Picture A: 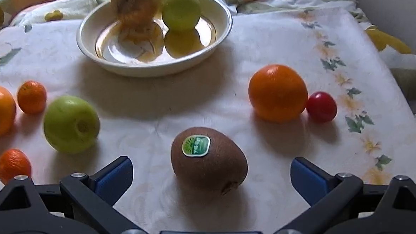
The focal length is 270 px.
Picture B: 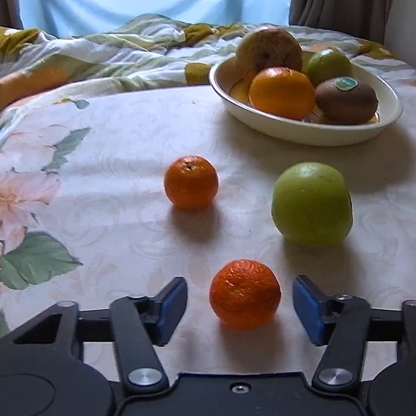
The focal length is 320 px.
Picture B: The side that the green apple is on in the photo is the right.
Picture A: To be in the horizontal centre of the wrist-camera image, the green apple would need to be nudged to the right.
